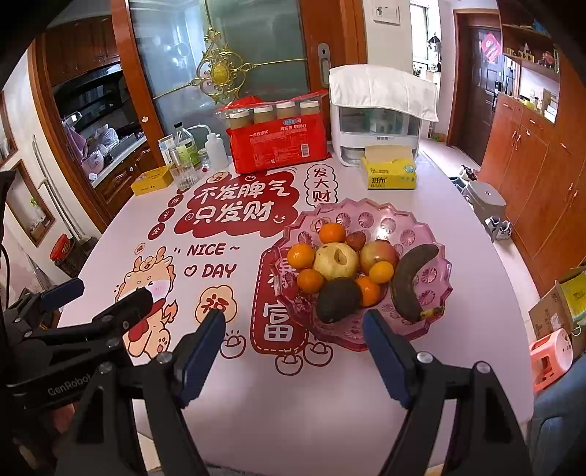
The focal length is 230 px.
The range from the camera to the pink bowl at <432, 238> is 32.0 centimetres.
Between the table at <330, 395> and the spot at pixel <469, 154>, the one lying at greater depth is the spot at pixel <469, 154>.
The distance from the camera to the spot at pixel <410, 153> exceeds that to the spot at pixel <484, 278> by 16.4 centimetres.
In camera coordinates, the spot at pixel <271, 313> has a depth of 34.6 centimetres.
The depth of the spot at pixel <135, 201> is 67.8 centimetres.
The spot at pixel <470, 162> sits 198.1 centimetres from the camera.
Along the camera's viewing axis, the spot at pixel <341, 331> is 25.9 centimetres out.
